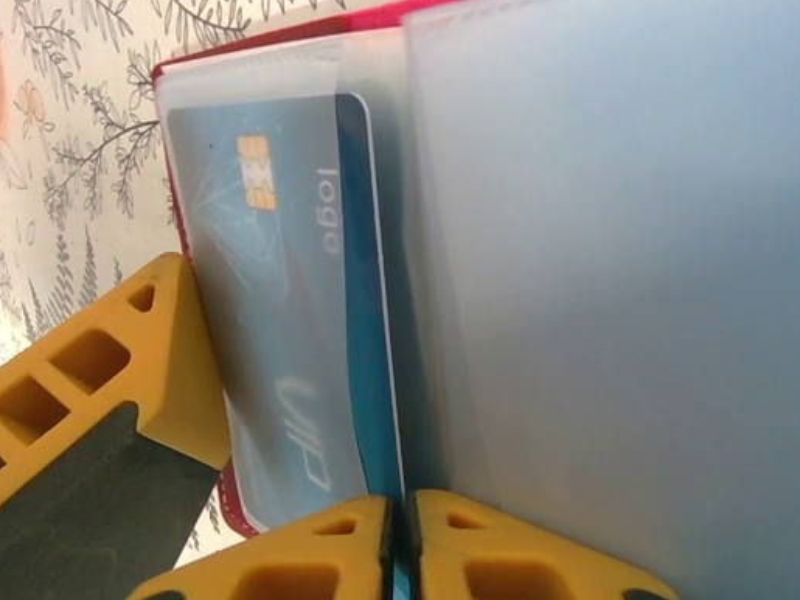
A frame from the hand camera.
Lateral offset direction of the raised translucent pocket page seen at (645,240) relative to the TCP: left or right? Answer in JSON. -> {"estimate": "right"}
